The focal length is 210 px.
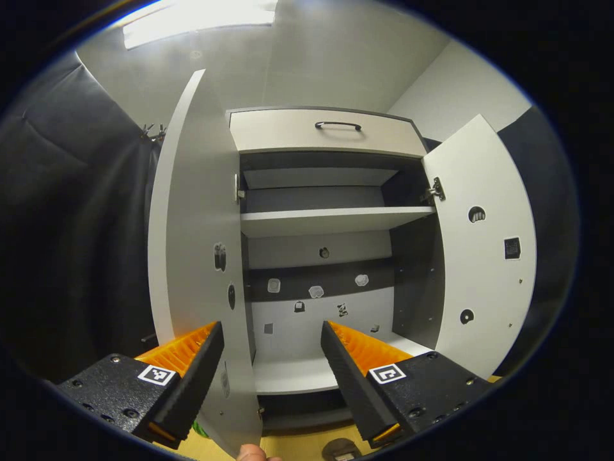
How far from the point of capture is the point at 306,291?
0.588m

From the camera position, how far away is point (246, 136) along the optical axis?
0.389 metres

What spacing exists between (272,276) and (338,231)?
0.796ft

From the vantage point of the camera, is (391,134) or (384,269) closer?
(391,134)

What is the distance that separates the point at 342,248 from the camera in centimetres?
61.8

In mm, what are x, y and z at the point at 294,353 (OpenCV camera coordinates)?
(-22, 458, 561)

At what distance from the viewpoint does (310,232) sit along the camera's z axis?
0.564 meters

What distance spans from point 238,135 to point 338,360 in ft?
1.531

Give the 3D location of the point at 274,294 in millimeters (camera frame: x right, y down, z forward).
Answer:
(-93, 214, 573)

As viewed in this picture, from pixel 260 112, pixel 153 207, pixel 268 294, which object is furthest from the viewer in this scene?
pixel 268 294

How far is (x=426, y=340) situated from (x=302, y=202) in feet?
2.015

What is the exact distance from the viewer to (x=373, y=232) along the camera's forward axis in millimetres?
638

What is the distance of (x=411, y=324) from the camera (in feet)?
1.681

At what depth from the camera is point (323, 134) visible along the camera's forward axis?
0.420 metres

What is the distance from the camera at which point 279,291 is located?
22.69 inches

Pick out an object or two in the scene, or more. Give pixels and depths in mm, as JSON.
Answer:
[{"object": "black handle", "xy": [338, 125], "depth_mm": 434}, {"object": "shoe cabinet", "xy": [323, 221], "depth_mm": 441}]

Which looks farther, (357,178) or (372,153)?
(357,178)

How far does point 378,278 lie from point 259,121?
612 mm
